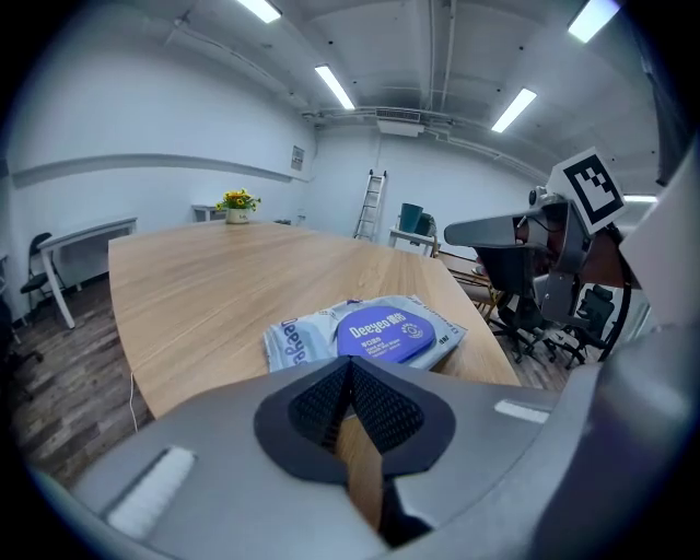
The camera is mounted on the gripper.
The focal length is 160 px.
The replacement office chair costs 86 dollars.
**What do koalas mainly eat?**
Eucalyptus leaves

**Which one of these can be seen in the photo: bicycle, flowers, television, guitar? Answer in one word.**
Flowers

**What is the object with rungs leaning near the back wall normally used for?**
It is used for climbing up to reach high places.

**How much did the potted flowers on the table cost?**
Can't tell from the photo.

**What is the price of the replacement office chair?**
The replacement office chair costs 86 dollars.

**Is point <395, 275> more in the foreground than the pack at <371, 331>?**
No

